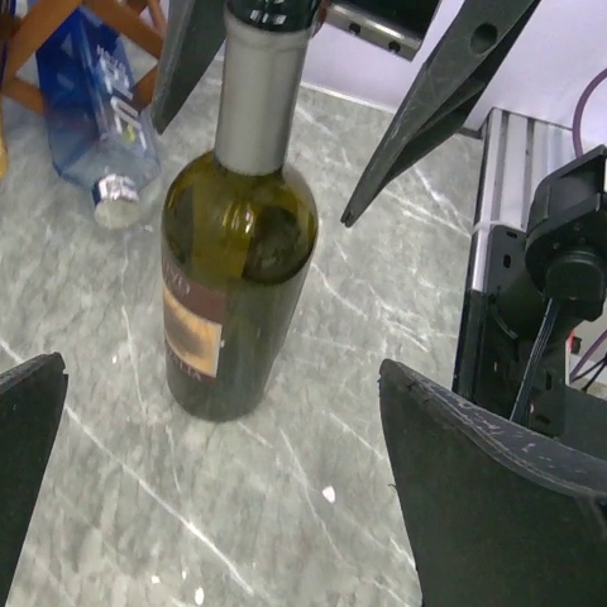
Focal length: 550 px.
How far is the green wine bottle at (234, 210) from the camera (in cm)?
24.2
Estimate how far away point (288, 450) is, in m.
0.386
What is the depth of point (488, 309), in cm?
45.6
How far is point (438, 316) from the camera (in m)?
0.461
